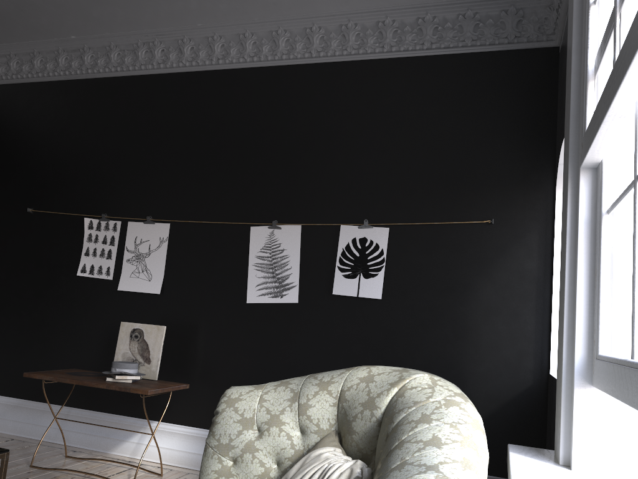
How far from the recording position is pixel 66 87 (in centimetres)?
565

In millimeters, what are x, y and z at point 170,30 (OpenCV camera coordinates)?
(-1403, -2077, 5214)

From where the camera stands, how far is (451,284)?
4.19 metres

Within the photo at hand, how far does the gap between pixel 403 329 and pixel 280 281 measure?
3.60 ft

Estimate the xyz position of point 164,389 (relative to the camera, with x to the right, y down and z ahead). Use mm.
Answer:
(-1153, 1033, 4113)

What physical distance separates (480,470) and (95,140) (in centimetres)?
501

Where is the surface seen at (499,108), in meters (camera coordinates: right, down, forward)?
(1.40, -1.09, 4.27)

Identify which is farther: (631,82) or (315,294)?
(315,294)

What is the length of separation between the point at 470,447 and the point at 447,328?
257 cm

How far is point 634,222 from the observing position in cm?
137

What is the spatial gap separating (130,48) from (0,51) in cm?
162

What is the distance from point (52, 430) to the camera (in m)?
5.06

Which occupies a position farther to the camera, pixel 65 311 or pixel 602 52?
pixel 65 311

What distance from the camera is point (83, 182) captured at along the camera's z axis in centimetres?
541

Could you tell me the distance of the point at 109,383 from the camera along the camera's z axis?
4098 mm

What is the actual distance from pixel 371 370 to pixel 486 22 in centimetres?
318

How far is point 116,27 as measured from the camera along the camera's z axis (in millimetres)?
5280

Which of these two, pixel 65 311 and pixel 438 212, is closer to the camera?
pixel 438 212

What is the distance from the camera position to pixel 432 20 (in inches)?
176

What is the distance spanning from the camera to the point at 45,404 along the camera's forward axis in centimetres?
516

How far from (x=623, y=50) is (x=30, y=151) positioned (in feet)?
18.9

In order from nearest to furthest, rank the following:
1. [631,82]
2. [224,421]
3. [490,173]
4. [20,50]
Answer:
1. [631,82]
2. [224,421]
3. [490,173]
4. [20,50]

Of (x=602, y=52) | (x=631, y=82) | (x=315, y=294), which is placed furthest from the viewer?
(x=315, y=294)
